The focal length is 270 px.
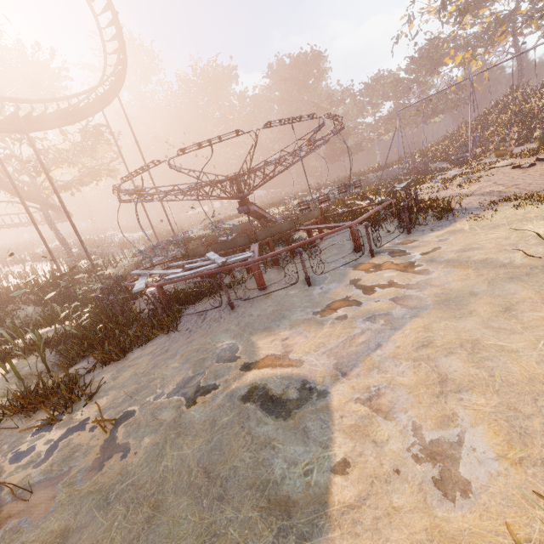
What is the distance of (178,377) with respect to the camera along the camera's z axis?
180 inches

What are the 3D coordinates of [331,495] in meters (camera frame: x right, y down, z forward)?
(0.48, 1.78, 2.16)

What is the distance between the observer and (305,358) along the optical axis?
3.99m

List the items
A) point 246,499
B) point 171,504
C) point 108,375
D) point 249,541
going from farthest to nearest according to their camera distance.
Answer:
point 108,375
point 171,504
point 246,499
point 249,541

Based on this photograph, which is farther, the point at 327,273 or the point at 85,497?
the point at 327,273

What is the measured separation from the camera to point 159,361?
17.4 ft

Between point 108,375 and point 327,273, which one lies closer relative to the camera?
point 108,375

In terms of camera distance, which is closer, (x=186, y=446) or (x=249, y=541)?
(x=249, y=541)

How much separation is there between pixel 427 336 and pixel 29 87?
1263 inches

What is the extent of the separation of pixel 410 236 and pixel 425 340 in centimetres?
536

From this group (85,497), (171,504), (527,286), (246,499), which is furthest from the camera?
(527,286)

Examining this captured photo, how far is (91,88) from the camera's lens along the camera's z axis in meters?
16.8

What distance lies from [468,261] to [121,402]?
6642mm

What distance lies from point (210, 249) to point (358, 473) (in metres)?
15.7

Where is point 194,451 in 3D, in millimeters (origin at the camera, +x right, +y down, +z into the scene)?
(-854, 1974, 2986)

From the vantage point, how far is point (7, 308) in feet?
47.6

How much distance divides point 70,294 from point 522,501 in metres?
19.0

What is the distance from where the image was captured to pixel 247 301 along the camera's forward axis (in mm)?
6988

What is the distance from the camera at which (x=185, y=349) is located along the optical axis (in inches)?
215

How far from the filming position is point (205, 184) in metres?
12.1

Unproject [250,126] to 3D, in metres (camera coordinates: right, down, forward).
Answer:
(-5.68, -38.22, 71.31)

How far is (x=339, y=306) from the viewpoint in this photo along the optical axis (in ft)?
17.2

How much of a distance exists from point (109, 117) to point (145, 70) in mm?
19294
